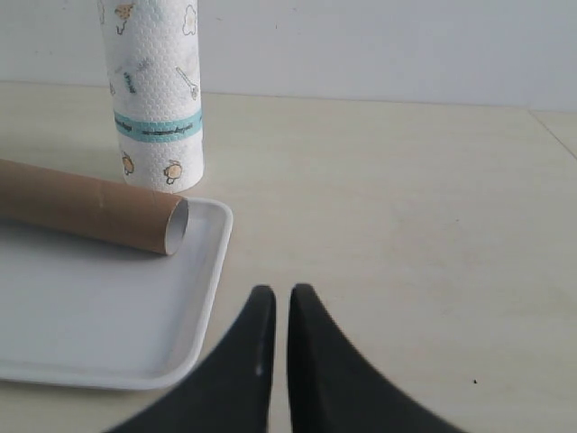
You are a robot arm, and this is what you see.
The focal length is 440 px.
<question>Do we move right or left to line up with the brown cardboard tube? Reply in plain English.</question>
<answer>The brown cardboard tube? left.</answer>
<question>Do I correct left or right to get aligned with the white tray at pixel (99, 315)? Reply in plain English.</question>
<answer>Left for the white tray.</answer>
<question>Does the printed paper towel roll at pixel (151, 35) appear on the left or right relative to the tool tip? Reply in plain English.</question>
<answer>I'd say left.</answer>
<question>What is the up/down distance the TCP must travel in the tool frame to align with the printed paper towel roll at pixel (151, 35)? Reply in plain English.</question>
<answer>Looks like 68 millimetres up.</answer>
<question>How far into the scene is the white tray, counting from the camera? Reply in plain English.</question>
<answer>Somewhere near 323 millimetres.</answer>
